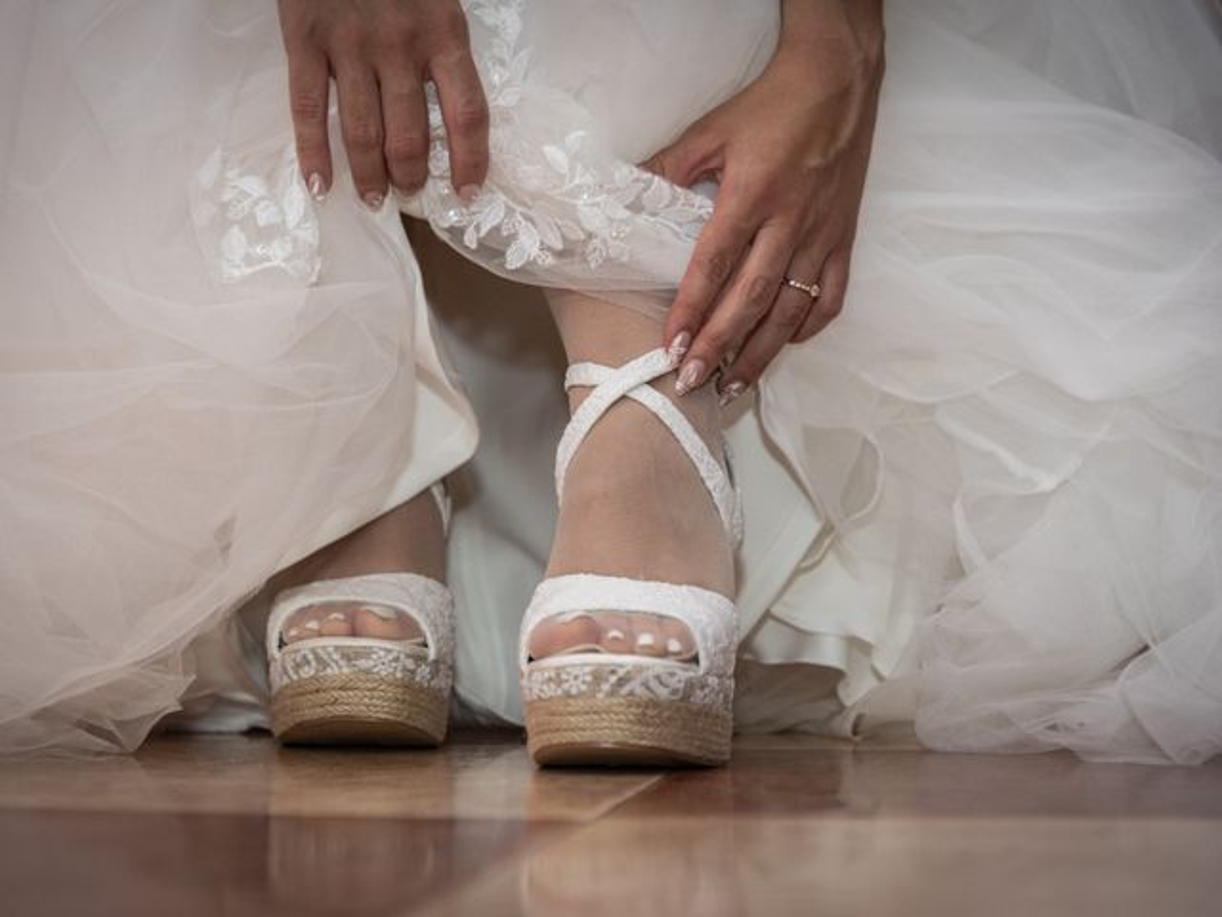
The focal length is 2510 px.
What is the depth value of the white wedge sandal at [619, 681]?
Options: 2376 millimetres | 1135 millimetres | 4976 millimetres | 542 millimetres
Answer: 1135 millimetres
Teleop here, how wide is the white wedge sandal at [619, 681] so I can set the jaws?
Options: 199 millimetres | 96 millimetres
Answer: 96 millimetres
